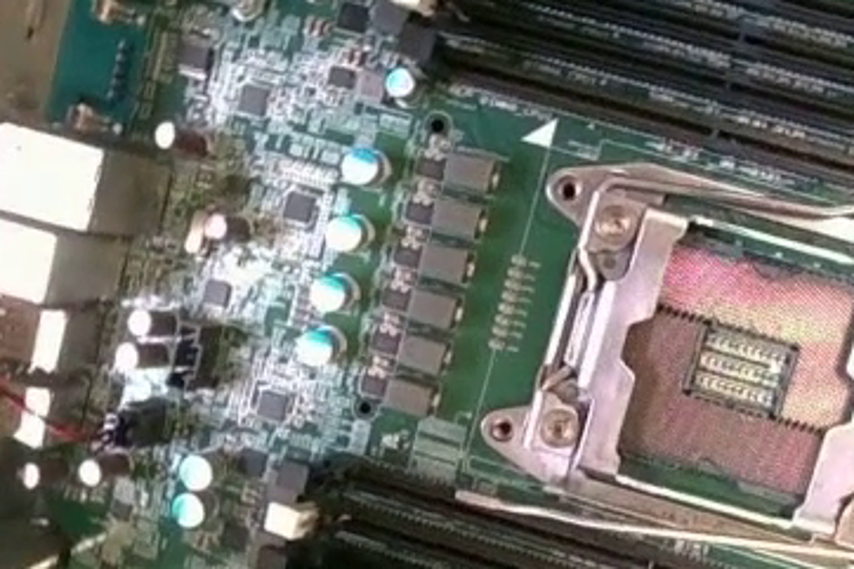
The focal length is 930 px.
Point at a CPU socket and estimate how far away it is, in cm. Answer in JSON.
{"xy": [741, 383], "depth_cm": 20.4}
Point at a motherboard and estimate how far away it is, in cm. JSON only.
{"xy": [600, 249], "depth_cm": 19.9}
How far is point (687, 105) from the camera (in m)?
0.20
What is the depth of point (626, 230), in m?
0.20
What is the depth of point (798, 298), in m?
0.20
